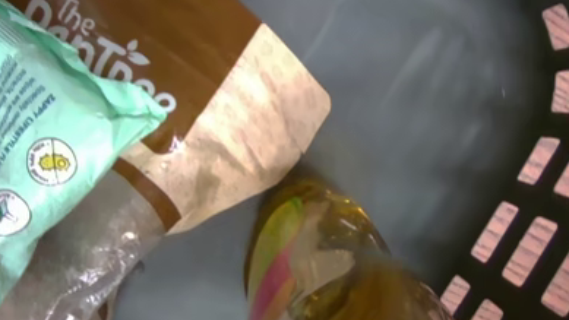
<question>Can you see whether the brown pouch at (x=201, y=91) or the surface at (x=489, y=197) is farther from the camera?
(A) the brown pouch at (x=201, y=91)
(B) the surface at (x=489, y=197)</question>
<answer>B</answer>
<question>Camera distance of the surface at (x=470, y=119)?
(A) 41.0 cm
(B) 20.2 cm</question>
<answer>B</answer>
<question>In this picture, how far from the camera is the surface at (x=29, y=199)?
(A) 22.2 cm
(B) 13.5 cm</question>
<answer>B</answer>
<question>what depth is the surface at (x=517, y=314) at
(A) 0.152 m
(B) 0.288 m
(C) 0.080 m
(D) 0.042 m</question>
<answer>A</answer>
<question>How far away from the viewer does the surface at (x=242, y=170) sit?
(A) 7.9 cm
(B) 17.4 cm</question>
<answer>B</answer>
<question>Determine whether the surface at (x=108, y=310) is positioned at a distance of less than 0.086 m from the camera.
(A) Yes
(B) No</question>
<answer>B</answer>
